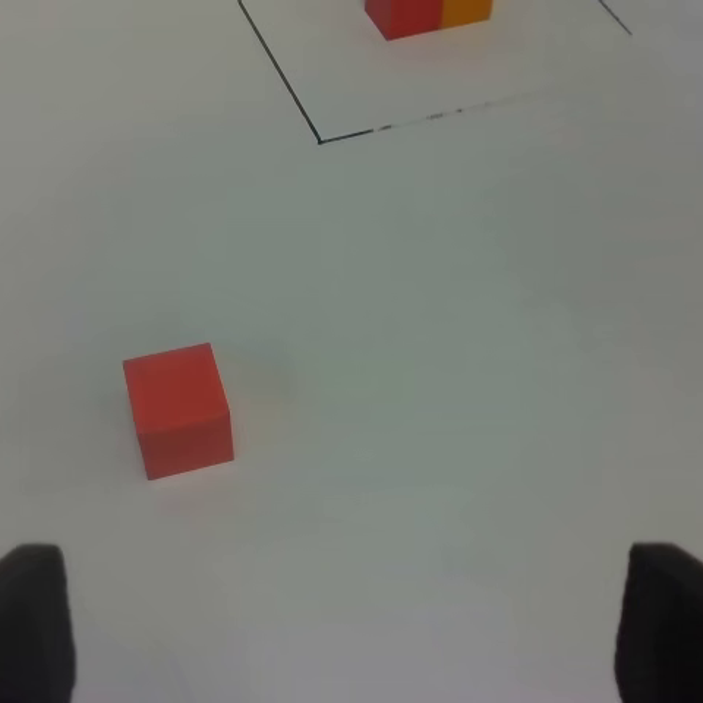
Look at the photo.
Measured side to side, is the red block seen at 176,388 larger than 2.3 inches? Write 1 for yes and 0 for no. 0
Camera distance of the red block seen at 176,388? Round it. Spell it out. Fifteen inches.
Need to know how long the red block seen at 176,388 is before moving on. Round it. Spell it out. Two inches.
